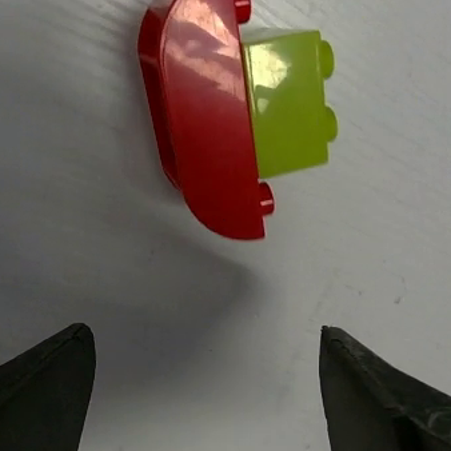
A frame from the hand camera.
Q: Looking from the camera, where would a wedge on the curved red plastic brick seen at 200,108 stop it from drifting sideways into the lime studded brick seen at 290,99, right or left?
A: Right
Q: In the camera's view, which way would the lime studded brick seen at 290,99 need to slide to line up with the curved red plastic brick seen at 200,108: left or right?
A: Left
